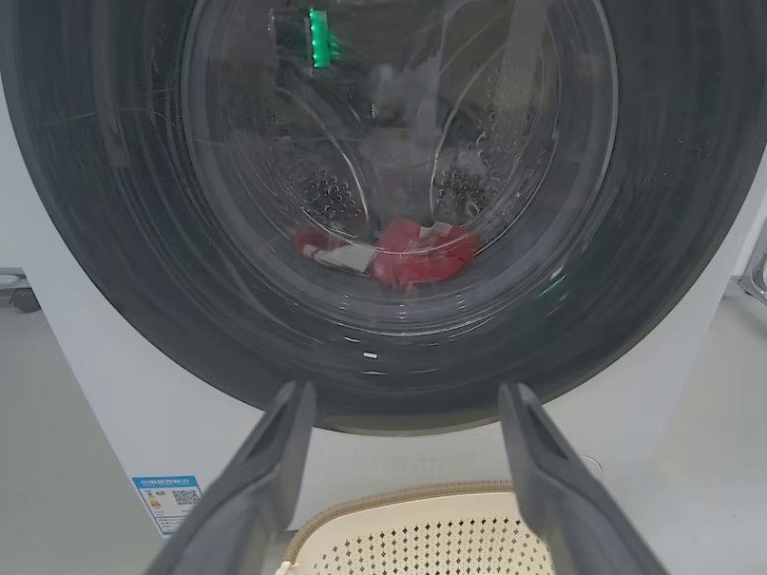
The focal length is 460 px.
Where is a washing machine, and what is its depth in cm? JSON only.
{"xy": [392, 193], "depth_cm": 40.4}
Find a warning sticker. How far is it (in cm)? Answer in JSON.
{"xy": [168, 492], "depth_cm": 47.5}
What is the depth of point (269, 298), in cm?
35.9
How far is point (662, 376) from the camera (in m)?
0.444
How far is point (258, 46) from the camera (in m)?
0.298
